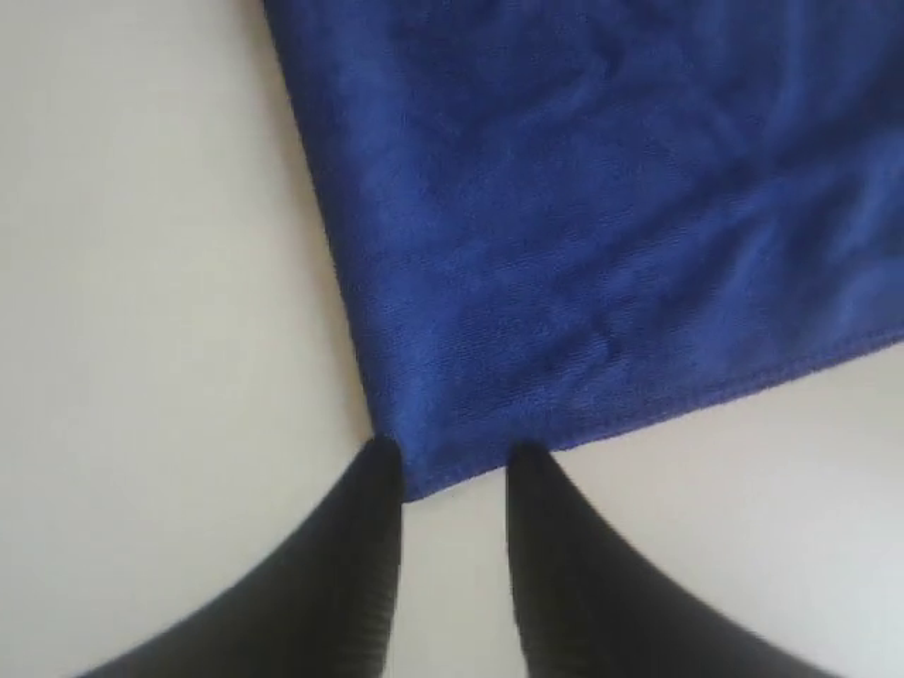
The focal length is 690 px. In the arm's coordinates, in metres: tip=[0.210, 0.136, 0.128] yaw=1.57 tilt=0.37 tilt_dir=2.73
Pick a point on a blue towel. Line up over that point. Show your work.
Blue towel: pixel (613, 218)
Where the gripper would land: (398, 407)
Error right in the image ≈ 0.074 m
Error up in the image ≈ 0.065 m
Image right, in the arm's axes = (cos(yaw), sin(yaw)) = (cos(1.57), sin(1.57)) = (0.001, 1.000)
Image up, in the arm's axes = (-sin(yaw), cos(yaw)) = (-1.000, 0.001)
Move = error right × image right + error up × image up = 0.074 × (0.001, 1.000) + 0.065 × (-1.000, 0.001) = (-0.065, 0.074) m
New position = tip + move = (0.210, 0.136) + (-0.065, 0.074) = (0.145, 0.210) m
Length of the move = √((-0.065)² + 0.074²) = 0.098 m
Already lined up (within 0.02 m)? 0.098 ≥ 0.02, so no
